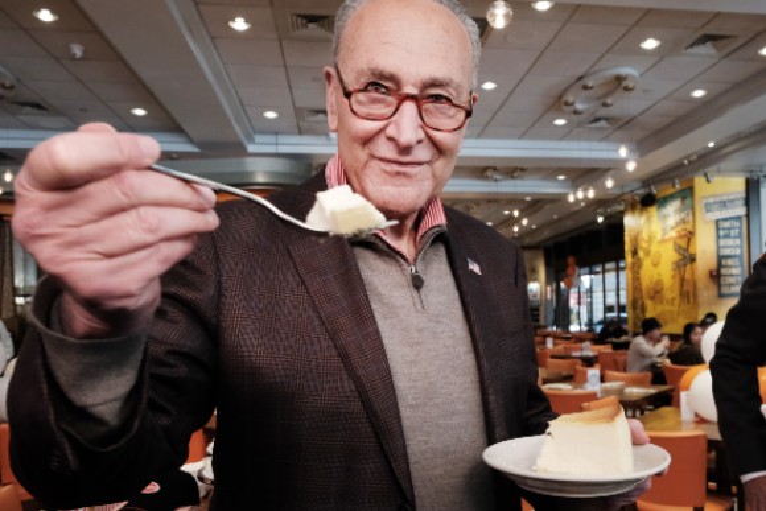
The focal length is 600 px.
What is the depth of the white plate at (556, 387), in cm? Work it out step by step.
Edge pixels: (542, 386), (573, 386)
Physical size ≈ 26.5 cm
Apparent size = 573 - 542 = 31 px
Depth = focal length * physical size / apparent size = 600 * 26.5 / 31 = 512.9 cm
